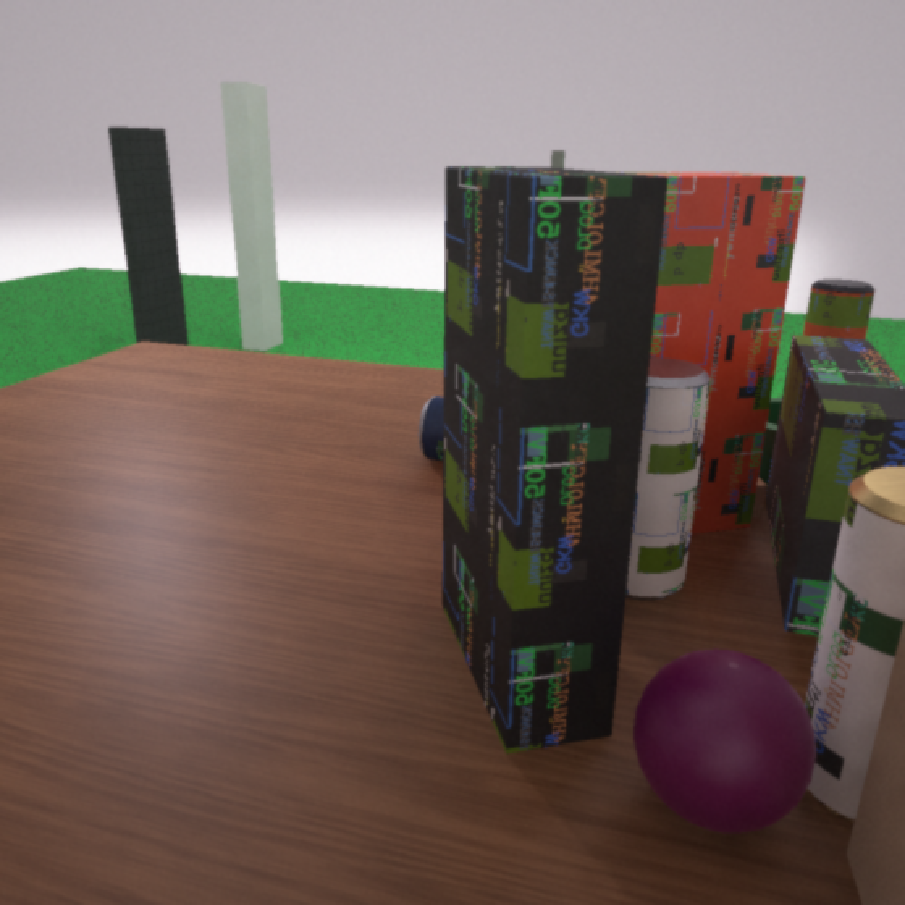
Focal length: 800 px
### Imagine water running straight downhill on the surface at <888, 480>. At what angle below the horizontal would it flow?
Around 0 deg.

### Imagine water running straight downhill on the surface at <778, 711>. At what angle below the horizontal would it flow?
Around 37 deg.

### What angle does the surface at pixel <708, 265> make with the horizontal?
Around 90 deg.

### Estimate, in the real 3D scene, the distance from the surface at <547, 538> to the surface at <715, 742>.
Around 3.7 in.

